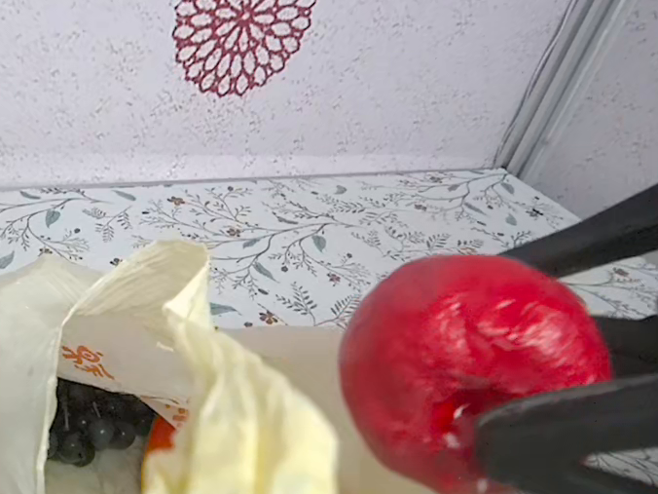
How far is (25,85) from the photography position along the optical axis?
62.6 cm

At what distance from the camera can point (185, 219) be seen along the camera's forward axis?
0.66 meters

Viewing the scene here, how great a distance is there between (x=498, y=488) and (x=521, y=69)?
0.93 meters

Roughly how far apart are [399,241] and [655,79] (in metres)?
0.44

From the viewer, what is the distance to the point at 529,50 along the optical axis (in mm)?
1033

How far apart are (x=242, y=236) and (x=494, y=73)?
49.3 cm

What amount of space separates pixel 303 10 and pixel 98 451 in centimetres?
54.9

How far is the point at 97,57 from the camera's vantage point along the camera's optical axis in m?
0.66

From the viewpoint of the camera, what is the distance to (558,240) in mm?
223

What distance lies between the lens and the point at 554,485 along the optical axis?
167mm

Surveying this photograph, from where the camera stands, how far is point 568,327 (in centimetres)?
18.1

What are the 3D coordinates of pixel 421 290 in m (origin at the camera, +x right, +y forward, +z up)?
(0.020, 0.180, -0.010)

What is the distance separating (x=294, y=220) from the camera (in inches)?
28.35

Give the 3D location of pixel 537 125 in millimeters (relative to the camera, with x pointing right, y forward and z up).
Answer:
(261, 1103, 155)

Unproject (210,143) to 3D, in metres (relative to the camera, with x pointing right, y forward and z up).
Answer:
(-0.142, 0.806, 0.118)

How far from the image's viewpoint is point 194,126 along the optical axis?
0.78m
